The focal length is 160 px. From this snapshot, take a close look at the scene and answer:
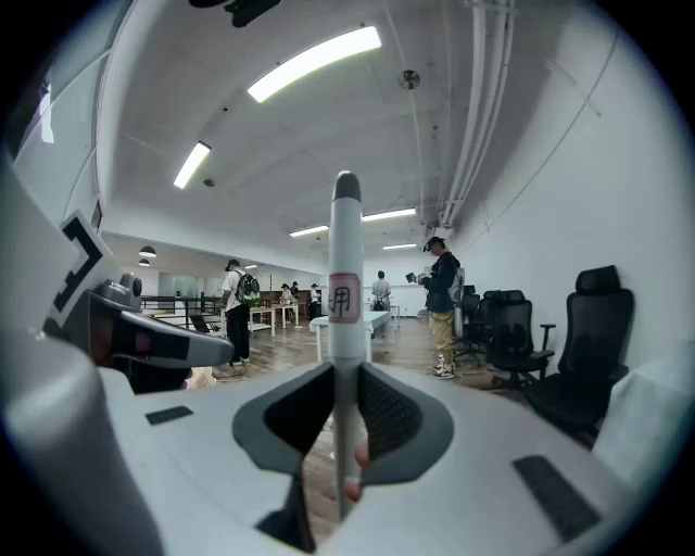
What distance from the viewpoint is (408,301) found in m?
6.372

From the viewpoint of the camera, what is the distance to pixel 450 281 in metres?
1.767

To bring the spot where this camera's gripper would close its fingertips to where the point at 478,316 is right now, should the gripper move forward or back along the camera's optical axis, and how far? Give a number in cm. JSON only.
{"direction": "forward", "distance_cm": 218.7}

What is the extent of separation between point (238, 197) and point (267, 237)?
1656mm

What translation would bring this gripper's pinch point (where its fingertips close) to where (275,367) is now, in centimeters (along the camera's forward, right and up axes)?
(201.7, -107.0, -119.5)

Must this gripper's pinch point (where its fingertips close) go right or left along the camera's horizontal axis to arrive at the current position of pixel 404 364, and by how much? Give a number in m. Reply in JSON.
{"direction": "right", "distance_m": 0.835}

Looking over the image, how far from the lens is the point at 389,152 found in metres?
2.552

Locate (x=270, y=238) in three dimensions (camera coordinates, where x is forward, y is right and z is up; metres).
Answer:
(5.091, -2.614, 1.473)

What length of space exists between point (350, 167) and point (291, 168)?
1.216m

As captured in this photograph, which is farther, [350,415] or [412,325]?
[412,325]

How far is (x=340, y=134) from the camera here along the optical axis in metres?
2.197

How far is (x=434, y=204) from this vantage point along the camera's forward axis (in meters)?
3.980

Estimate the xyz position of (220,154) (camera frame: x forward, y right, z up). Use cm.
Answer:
(219.2, -246.5, 246.0)

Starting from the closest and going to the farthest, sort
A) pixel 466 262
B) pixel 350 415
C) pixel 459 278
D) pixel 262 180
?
pixel 350 415, pixel 459 278, pixel 262 180, pixel 466 262

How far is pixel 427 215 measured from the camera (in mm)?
4256

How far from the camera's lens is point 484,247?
2.527 metres

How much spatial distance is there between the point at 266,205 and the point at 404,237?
489.6 cm

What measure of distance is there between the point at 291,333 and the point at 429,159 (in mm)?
5254

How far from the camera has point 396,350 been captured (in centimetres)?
292.2

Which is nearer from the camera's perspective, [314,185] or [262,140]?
[262,140]

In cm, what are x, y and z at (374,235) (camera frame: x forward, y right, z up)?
(612.9, 96.7, 181.7)

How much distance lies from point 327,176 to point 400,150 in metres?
1.595

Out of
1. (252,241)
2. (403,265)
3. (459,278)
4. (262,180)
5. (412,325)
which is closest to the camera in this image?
(459,278)

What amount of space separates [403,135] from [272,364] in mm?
4318

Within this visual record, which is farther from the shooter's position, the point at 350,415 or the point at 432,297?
the point at 432,297

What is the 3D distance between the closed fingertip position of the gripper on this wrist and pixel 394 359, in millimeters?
2718

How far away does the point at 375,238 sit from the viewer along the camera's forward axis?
20.644ft
